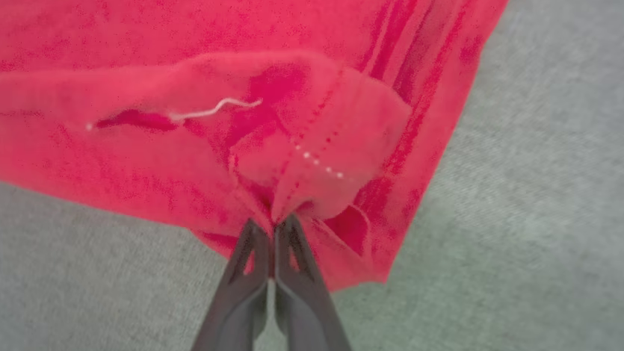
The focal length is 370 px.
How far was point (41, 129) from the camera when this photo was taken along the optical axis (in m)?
0.138

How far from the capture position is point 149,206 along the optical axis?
140 mm

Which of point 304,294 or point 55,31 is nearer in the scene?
point 304,294

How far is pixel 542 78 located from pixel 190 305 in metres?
0.159

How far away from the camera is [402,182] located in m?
0.140

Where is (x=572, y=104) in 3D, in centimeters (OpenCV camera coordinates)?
(9.3, -2.5, 14.3)

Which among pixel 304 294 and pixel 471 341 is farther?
pixel 471 341

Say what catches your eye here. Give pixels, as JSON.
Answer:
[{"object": "red hem", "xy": [308, 154]}]

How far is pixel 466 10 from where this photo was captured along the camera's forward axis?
13.6cm

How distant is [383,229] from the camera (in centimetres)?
13.9

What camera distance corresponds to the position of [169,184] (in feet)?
0.450

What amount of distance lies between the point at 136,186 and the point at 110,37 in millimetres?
67

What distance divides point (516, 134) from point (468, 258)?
0.048 meters

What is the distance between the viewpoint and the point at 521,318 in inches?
5.42

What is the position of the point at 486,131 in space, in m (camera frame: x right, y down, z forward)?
(0.062, -0.016, 0.143)

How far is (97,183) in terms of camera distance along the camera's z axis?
14.0 centimetres

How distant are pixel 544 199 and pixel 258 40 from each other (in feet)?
0.388

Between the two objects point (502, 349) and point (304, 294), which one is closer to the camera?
point (304, 294)
